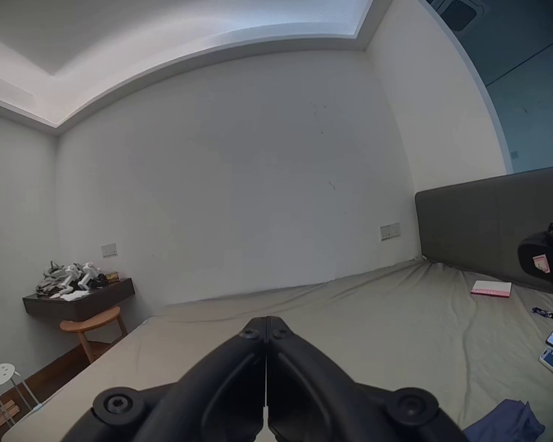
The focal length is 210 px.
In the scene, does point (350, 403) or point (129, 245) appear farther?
point (129, 245)

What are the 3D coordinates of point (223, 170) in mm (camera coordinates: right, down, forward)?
(-359, -351, 1386)

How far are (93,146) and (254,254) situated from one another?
5.774ft

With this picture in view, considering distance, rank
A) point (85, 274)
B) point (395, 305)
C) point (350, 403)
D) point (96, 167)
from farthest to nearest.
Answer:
1. point (96, 167)
2. point (85, 274)
3. point (395, 305)
4. point (350, 403)

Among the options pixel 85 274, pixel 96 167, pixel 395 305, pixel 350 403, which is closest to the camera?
pixel 350 403

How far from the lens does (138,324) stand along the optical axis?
53.90 inches

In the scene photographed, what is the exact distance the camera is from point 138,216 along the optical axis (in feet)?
4.491

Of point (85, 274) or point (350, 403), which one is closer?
point (350, 403)

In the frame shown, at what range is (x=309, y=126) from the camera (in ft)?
4.607

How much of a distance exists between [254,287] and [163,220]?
80.8 centimetres

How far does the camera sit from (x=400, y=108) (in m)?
1.318

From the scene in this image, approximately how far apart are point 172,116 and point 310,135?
106.3 cm

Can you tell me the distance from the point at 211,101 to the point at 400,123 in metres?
1.470

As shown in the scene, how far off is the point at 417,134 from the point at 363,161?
48.1 centimetres

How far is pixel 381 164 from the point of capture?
1.415 metres

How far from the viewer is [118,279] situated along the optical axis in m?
1.271

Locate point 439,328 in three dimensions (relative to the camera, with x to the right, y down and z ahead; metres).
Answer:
(0.602, 0.386, 0.555)

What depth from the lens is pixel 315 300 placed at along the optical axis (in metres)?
1.110

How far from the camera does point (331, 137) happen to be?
140.8 cm

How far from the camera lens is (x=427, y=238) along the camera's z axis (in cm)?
127.4

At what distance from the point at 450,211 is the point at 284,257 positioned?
1130mm

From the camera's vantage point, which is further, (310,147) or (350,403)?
(310,147)

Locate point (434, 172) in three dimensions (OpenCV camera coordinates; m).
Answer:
(1.079, -0.336, 1.154)
